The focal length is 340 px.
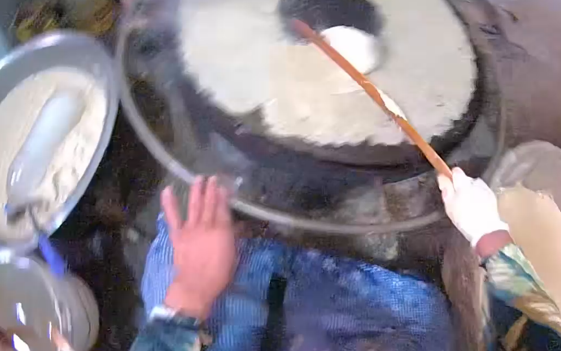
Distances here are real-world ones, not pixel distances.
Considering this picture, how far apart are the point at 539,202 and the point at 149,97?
3.337 feet

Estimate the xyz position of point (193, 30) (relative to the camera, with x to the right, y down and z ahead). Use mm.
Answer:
(-151, -248, 520)

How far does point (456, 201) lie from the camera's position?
0.443 meters

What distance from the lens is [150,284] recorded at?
0.478 meters

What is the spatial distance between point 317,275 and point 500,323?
1.258 ft

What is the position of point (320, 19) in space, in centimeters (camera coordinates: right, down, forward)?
(6.2, -28.1, 55.2)

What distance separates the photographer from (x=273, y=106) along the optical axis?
489mm

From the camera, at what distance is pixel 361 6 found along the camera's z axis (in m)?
0.577

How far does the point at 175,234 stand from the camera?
39.9 centimetres

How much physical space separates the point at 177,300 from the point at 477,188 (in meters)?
0.433

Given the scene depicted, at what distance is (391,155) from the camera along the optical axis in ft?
1.634

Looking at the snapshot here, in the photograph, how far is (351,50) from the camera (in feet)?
1.751

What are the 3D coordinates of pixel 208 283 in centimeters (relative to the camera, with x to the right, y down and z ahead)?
(-8.4, 12.0, 36.5)

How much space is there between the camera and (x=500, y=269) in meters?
0.345

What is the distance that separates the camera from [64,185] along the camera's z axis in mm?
682
